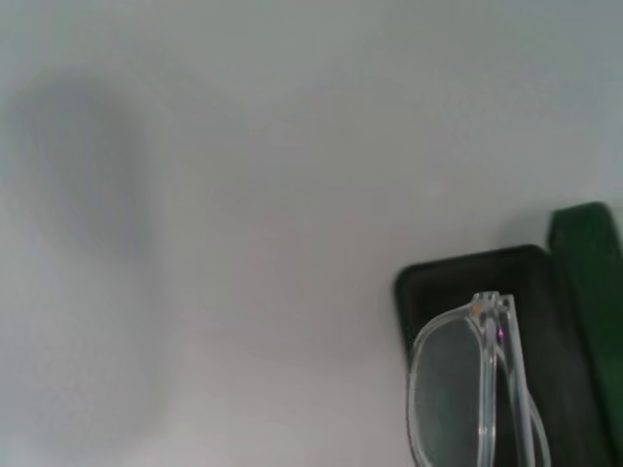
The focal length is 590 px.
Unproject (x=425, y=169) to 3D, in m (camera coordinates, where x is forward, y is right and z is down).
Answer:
(0.265, 0.049, -0.030)

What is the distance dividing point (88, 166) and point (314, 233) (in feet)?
0.350

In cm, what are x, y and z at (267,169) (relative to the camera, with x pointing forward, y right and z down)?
(26.6, -2.3, -3.0)

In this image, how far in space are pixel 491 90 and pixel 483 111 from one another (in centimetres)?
1.1

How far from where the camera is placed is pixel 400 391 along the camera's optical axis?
24.1cm

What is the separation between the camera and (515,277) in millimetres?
245

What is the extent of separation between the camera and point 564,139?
0.882 feet

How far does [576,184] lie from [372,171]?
90 mm

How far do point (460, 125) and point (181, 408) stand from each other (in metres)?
0.173

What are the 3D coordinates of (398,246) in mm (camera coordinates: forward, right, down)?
(256, 35, 5)

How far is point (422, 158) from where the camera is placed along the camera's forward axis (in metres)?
0.267

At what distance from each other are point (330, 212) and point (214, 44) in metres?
0.101

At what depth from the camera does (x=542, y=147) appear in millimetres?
268

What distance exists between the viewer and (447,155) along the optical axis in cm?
26.7

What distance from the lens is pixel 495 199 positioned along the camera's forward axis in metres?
0.262

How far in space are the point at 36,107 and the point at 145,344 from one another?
0.123m

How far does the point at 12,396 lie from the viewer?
9.49 inches

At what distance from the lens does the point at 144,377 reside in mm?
243
